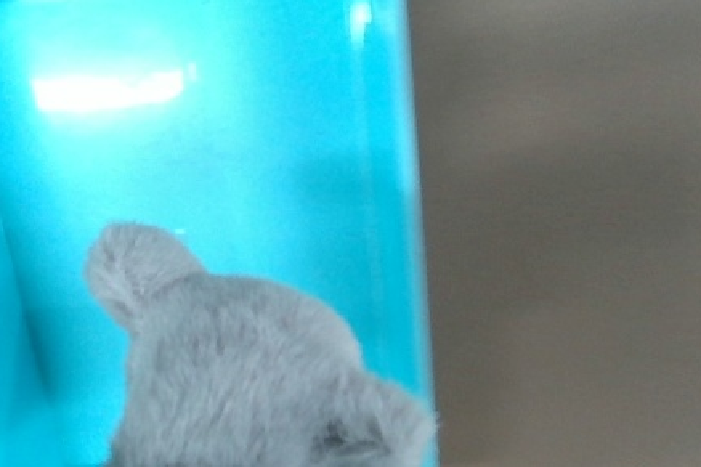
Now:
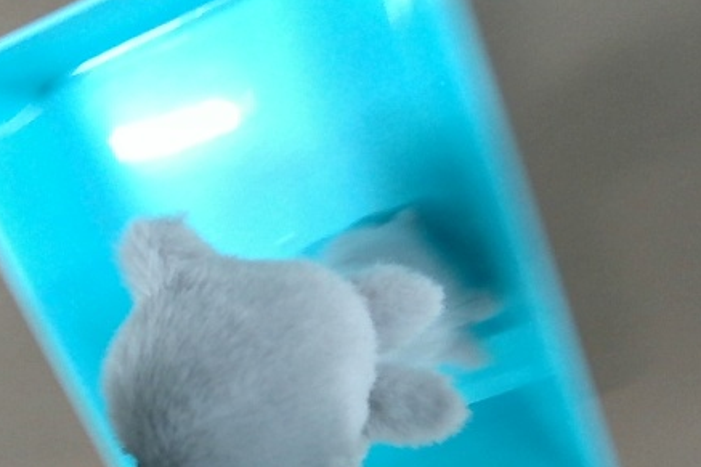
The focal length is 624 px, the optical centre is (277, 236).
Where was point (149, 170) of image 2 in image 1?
[56, 122]
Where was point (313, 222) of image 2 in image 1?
[220, 221]
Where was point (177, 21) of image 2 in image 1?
out of view
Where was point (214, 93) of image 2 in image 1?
[146, 58]
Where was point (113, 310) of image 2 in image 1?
out of view
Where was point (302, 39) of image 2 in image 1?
[254, 25]
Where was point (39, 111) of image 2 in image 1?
out of view
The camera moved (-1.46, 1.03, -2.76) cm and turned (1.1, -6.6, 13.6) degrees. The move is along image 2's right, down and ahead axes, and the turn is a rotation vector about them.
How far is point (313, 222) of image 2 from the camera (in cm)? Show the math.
Match in image 1: (220, 221)
Lens distortion: small
With the camera's turn undone = (220, 221) rotated by (-1.1, 6.6, -13.6) degrees = (291, 238)
Parallax in x = 291 - 313 = -22 px
Pixels from centre = 291 - 277 = 14 px
Depth = (focal length * move right - pixels from centre * move ahead) / parallax = (624 * (-1.46) - 14 * (-2.76)) / (-22) = (-911.04 - (-38.64)) / (-22) = -872.4 / (-22) = 39.7 cm
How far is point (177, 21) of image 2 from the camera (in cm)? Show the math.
Match in image 1: out of view, so can't triangulate
Depth by eye ≈ 36.8 cm
